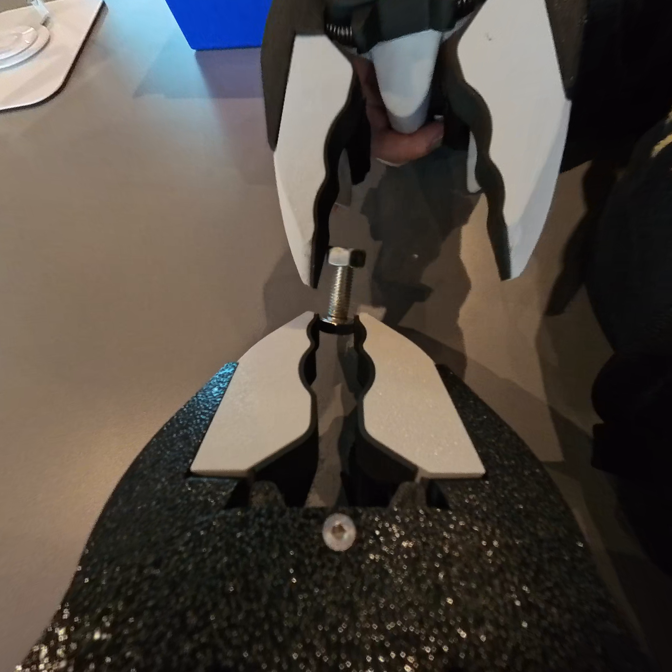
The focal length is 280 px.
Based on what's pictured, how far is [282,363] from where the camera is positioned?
0.10 meters

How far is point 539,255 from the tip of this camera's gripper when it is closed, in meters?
0.13

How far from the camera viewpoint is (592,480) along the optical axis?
0.12 metres

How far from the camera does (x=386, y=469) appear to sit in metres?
0.07

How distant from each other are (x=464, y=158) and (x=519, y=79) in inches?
4.74

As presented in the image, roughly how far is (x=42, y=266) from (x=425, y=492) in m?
0.28

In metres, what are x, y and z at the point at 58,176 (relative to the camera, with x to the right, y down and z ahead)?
(-0.236, -0.136, 0.240)

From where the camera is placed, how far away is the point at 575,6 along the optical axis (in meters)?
0.09

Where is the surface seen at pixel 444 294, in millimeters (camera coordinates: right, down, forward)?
(63, -24, 163)

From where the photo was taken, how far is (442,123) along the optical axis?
0.493 feet

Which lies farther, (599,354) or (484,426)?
(599,354)

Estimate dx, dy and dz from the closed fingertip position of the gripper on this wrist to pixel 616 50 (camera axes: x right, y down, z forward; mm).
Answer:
(145, -139, 2)

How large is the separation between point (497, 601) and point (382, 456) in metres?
0.03

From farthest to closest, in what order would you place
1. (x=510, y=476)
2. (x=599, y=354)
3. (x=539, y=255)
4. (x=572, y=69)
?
(x=539, y=255), (x=599, y=354), (x=572, y=69), (x=510, y=476)

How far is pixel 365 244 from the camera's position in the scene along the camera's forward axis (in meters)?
0.18

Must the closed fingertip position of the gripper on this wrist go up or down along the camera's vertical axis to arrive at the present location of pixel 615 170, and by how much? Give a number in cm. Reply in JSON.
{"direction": "up", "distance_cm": 9.7}

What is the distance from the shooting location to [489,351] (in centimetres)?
14.8

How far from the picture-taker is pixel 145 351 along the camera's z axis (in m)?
0.17

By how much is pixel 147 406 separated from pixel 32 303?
12.5 centimetres

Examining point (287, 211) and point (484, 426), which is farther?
point (287, 211)

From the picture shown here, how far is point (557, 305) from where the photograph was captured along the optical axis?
15.3cm

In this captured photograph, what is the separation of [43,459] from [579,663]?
0.22 metres

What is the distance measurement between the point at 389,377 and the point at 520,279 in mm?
123

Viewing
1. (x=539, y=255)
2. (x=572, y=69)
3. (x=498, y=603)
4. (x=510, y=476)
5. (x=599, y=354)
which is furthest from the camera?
(x=539, y=255)

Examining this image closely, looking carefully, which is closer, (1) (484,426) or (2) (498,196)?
(1) (484,426)

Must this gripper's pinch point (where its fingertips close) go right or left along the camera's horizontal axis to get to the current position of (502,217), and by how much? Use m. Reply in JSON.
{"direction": "right", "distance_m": 0.057}

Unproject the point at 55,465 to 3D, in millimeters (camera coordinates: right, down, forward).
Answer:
(-150, 69, 151)
